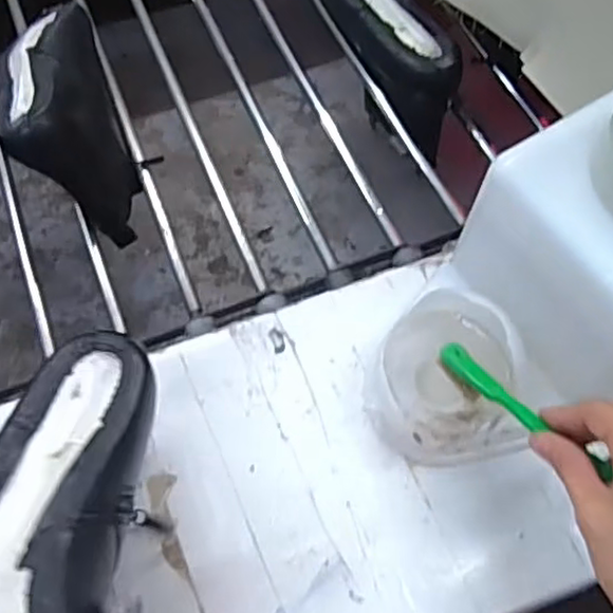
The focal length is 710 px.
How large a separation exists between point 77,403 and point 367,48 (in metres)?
0.424

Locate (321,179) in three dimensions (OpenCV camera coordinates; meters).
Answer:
(0.017, -0.147, 0.803)

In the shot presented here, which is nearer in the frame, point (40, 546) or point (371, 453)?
point (40, 546)

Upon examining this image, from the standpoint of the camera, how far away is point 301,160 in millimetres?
812

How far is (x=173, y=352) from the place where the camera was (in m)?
0.507

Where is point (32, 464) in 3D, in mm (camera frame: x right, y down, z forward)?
(-128, 73, 333)

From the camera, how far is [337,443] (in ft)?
1.594

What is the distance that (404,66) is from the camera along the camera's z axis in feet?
1.937

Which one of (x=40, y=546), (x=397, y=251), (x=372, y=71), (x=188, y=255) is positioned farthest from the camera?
(x=188, y=255)

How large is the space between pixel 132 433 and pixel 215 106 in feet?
1.908

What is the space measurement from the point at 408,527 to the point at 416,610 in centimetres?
4.5

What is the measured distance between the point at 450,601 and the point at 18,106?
0.465 meters

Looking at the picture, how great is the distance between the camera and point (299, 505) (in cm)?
46.9

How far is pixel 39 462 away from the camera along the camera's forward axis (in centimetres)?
33.4

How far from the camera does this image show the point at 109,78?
0.655 m

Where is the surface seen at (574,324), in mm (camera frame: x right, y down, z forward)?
(148, 9, 402)

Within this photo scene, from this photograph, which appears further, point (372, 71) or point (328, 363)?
point (372, 71)

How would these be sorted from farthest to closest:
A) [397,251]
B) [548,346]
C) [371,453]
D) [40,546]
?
1. [397,251]
2. [371,453]
3. [548,346]
4. [40,546]

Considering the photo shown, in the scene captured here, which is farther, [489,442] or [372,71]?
[372,71]

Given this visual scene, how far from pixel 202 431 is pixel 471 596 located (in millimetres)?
194

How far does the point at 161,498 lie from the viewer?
470 millimetres

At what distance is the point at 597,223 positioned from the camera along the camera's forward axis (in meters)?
0.378

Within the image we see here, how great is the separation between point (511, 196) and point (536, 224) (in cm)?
2.1
